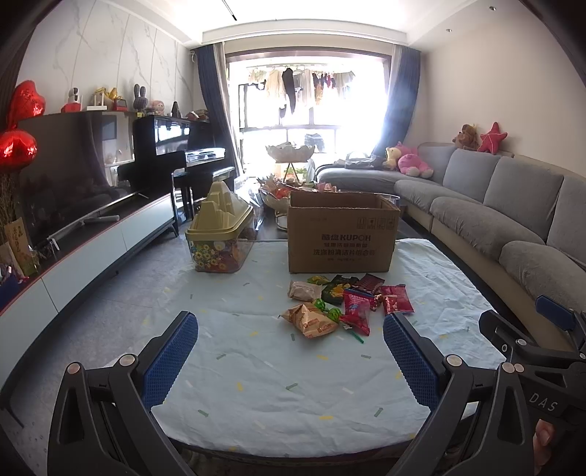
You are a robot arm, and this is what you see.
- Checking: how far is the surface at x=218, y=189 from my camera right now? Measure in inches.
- 19.9 inches
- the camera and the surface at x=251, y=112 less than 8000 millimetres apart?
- Yep
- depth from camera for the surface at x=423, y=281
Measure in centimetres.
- 44.6 centimetres
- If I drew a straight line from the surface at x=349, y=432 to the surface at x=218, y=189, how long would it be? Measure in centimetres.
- 53.0 centimetres
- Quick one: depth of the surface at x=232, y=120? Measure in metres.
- 2.621 metres
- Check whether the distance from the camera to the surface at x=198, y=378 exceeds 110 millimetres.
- Yep
